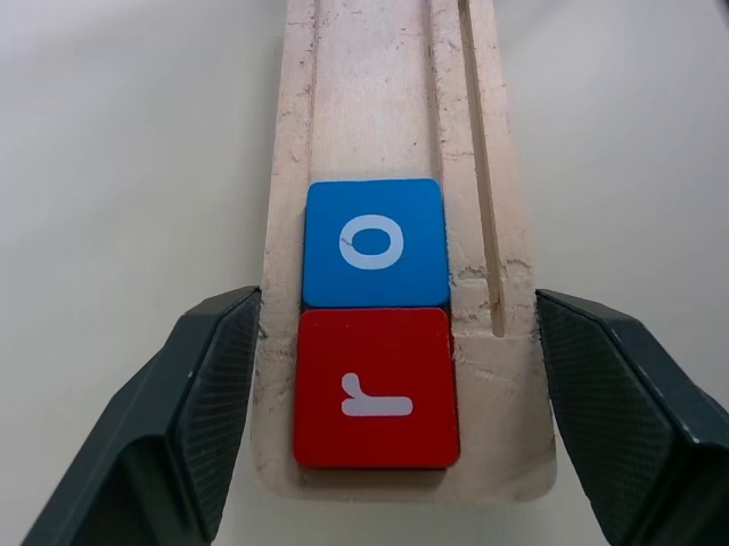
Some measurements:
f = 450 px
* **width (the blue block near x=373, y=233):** 3 cm
